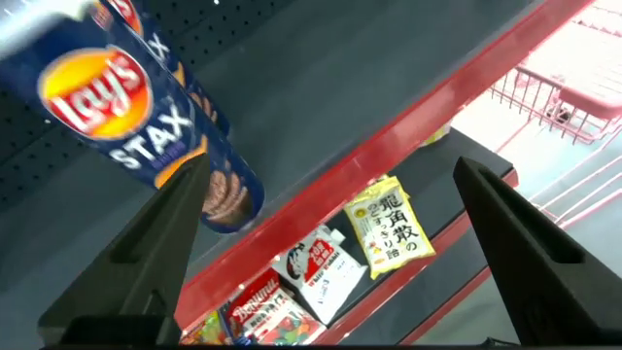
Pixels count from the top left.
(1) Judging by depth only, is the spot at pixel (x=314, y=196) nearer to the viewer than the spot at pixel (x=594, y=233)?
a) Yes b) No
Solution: a
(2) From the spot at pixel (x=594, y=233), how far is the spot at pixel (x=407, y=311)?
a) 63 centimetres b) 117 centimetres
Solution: a
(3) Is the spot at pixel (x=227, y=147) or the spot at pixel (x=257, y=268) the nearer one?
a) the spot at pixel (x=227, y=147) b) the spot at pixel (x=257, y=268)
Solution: a
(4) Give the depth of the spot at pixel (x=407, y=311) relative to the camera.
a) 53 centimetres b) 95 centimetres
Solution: b
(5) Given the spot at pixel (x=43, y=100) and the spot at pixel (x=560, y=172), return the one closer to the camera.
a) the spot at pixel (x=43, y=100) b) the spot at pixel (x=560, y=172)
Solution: a
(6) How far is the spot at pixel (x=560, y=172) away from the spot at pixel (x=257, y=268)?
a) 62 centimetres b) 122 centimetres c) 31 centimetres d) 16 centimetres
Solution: b
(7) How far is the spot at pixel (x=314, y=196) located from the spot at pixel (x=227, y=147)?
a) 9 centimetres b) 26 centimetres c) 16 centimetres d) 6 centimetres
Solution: a
